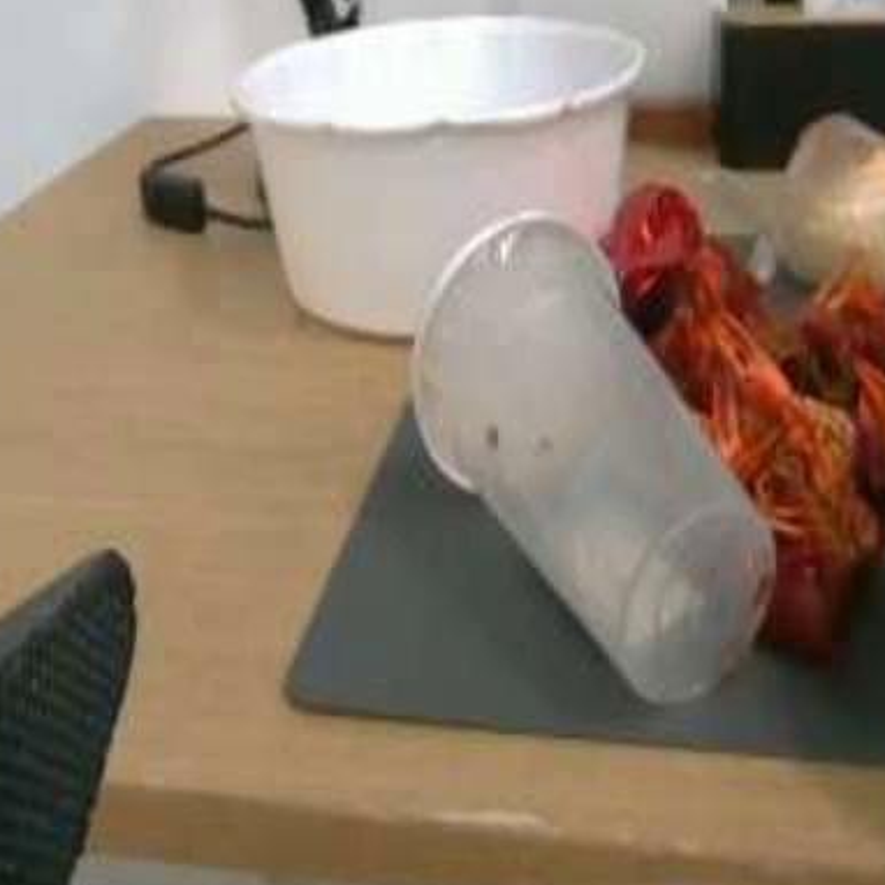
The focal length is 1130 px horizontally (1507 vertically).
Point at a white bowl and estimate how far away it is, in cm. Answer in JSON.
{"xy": [441, 161], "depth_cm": 52.4}
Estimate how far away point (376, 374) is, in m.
0.553
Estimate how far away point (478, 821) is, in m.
0.316
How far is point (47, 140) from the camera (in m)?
0.987
